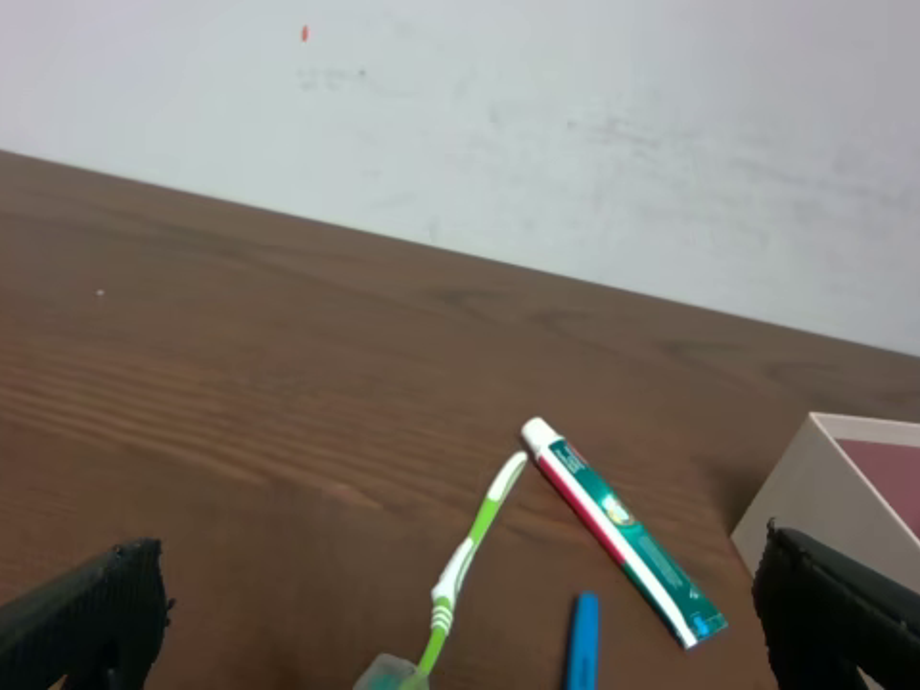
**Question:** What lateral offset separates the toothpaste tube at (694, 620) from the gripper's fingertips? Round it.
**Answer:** right: 5 inches

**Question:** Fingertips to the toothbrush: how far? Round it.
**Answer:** 8 inches

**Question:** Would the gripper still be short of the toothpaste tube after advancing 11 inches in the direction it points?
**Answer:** no

